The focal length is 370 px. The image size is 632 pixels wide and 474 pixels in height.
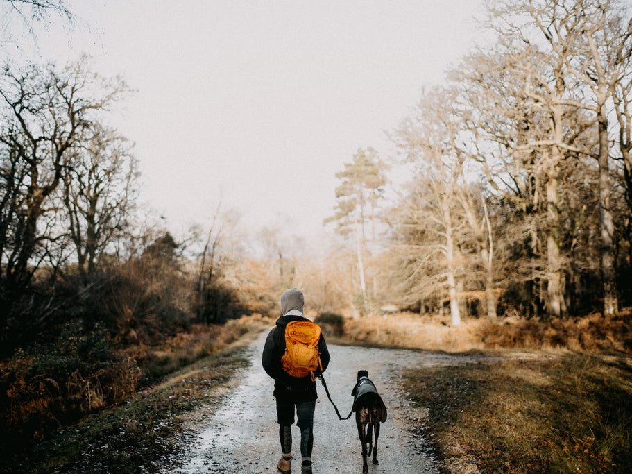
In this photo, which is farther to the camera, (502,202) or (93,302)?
(502,202)

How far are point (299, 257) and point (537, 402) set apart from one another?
131 feet

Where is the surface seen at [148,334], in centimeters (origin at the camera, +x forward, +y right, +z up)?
(1943, -894, -522)

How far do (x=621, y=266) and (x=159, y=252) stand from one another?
25.5 m

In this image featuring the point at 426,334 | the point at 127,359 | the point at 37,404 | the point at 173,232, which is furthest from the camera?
the point at 173,232

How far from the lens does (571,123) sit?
59.6ft

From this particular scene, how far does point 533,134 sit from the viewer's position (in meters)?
18.4

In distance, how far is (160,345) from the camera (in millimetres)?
18457

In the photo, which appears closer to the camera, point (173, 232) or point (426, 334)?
point (426, 334)

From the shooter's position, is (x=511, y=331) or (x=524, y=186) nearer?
(x=511, y=331)

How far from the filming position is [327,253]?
45712 millimetres

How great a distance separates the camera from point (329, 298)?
124ft

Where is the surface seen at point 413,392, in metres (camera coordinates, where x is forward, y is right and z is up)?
(8.15, 2.14, -3.41)

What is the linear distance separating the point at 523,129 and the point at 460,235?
6092 millimetres

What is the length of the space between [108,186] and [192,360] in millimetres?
12397

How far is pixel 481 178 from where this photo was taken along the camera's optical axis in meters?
20.7

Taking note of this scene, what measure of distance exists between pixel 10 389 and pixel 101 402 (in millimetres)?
1744

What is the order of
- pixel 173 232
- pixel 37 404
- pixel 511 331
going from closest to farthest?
pixel 37 404 < pixel 511 331 < pixel 173 232

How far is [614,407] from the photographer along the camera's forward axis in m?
5.86

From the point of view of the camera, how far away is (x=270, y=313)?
134 feet

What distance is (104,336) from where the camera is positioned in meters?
12.4

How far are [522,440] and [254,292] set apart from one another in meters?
34.2

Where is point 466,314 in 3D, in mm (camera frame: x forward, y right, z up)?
(23683, 9541, -4939)
